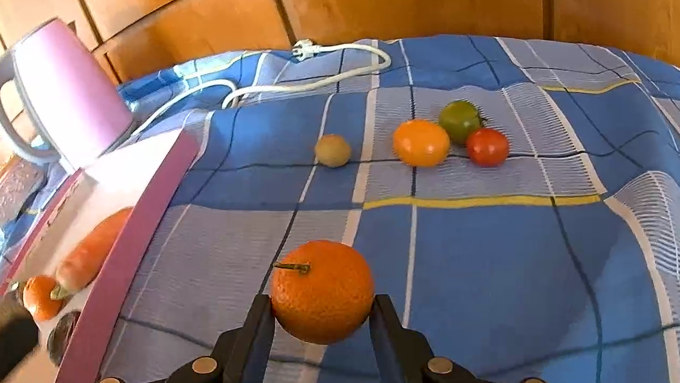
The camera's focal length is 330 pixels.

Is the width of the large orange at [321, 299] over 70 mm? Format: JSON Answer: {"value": false}
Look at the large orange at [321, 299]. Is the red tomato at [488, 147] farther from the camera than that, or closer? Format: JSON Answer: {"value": "farther"}
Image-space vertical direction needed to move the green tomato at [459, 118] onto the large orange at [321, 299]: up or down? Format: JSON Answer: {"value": "down"}
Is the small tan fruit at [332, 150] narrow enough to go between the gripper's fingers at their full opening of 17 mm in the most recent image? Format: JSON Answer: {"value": false}
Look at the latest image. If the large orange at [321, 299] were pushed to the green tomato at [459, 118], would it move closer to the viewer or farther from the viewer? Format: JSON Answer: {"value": "farther"}
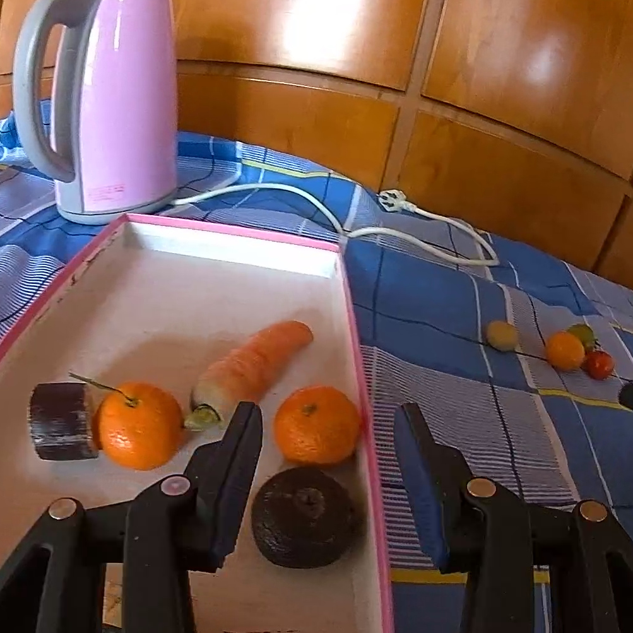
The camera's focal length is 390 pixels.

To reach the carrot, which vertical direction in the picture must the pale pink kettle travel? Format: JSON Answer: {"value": "down"}
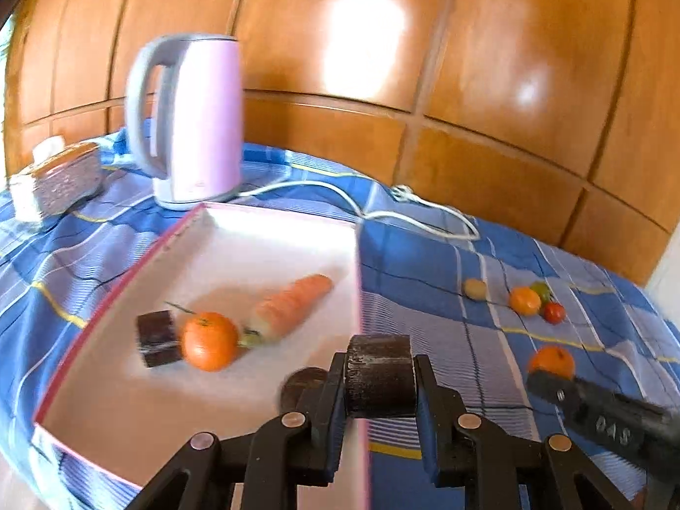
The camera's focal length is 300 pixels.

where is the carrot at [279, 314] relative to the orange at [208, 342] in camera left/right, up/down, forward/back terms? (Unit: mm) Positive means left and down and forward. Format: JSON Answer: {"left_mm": -34, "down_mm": -15, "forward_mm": 40}
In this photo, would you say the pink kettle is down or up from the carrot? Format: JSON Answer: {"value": "up"}
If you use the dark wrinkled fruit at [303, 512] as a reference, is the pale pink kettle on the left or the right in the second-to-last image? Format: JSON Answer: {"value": "left"}
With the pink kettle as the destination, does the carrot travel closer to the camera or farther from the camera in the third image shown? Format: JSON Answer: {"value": "farther"}
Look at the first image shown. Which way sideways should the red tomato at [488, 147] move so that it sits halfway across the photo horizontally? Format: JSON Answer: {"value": "left"}
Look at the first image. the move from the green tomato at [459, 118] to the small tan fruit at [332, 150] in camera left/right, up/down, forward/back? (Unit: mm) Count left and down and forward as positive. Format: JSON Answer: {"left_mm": 91, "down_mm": 22, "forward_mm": 24}
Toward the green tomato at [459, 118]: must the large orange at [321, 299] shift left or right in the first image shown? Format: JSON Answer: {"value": "right"}
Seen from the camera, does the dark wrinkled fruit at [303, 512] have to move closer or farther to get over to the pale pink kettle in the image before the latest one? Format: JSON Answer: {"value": "farther"}
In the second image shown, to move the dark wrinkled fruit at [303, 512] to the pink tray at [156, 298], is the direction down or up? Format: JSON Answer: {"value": "up"}
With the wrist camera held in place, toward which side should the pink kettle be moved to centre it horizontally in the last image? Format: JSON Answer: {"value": "right"}
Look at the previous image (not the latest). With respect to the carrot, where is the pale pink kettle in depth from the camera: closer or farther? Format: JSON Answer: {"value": "farther"}
